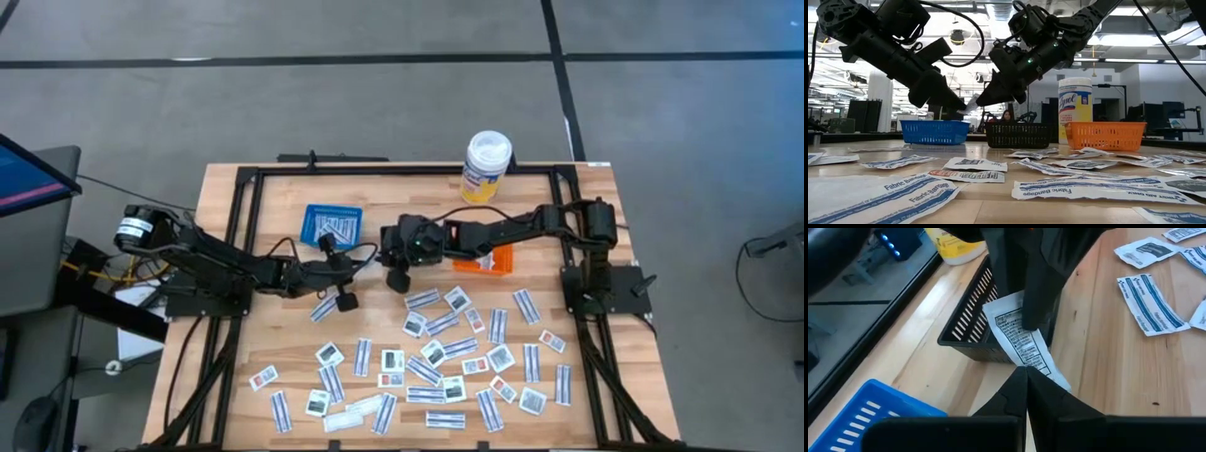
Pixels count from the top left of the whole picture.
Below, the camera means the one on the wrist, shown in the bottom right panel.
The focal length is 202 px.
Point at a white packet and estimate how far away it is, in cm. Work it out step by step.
Location: (1019, 336)
Edges: (1009, 358), (1043, 340)
Size in the image = √((1043 - 1009)² + (358 - 340)²) = 38 px
Physical size ≈ 2.2 cm
Depth = focal length × physical size / size in the image = 202 × 2.2 / 38 = 11.7 cm
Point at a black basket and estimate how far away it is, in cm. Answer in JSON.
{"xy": [970, 321], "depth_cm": 24.1}
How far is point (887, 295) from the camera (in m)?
2.598
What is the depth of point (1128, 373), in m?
0.173
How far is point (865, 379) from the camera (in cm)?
29.2
